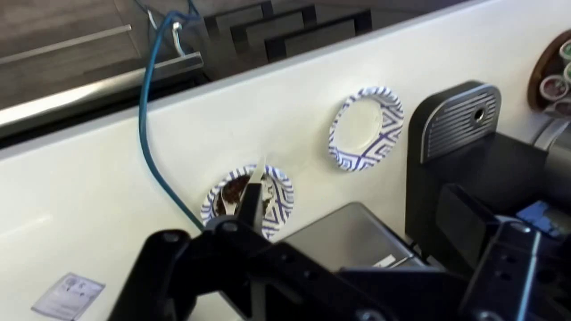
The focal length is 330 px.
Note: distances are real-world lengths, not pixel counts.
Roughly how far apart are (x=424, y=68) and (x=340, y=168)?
8.85 inches

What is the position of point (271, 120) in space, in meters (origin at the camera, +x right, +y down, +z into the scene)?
(-0.024, -0.062, 0.491)

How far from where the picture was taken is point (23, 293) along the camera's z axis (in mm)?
454

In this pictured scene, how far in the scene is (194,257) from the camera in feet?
0.354

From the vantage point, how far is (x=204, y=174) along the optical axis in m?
0.486

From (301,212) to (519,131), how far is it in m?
0.578

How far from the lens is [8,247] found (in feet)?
1.374

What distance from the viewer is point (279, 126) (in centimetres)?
50.2

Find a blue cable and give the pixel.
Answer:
[151, 161]

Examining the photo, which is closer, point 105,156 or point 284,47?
point 105,156

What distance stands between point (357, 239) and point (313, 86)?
0.274m

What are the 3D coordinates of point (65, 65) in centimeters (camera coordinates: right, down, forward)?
(-70.1, -30.5, 103.6)

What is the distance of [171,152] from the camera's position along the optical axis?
0.450 m

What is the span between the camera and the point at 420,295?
8.6 cm

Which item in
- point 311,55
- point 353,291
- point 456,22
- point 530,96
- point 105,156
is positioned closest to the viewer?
point 353,291

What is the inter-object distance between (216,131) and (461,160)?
461 mm

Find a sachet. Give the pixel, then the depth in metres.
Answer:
(69, 294), 0.483 metres

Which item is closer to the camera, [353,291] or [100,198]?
[353,291]

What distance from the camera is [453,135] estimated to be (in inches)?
24.63
